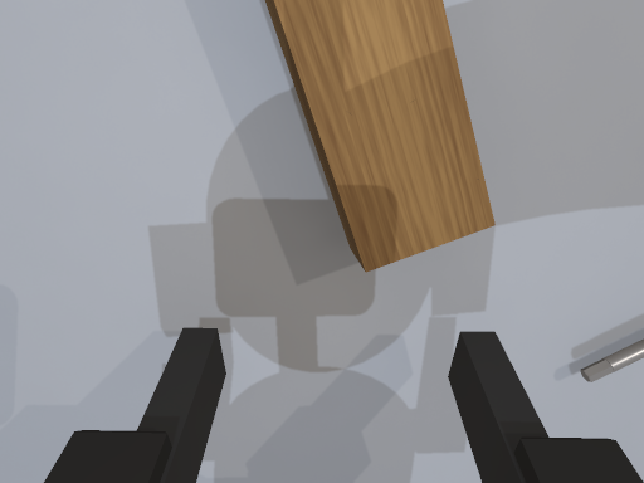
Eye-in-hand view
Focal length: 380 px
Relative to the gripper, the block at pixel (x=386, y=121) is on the right.
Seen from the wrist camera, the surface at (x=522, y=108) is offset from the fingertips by 6.5 centimetres right.
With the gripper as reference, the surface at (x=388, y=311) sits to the right.
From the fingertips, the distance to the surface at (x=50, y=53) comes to 13.1 centimetres.
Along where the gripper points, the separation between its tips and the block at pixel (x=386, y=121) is 1.8 centimetres.
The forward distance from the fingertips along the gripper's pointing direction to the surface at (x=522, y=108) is 5.3 centimetres.
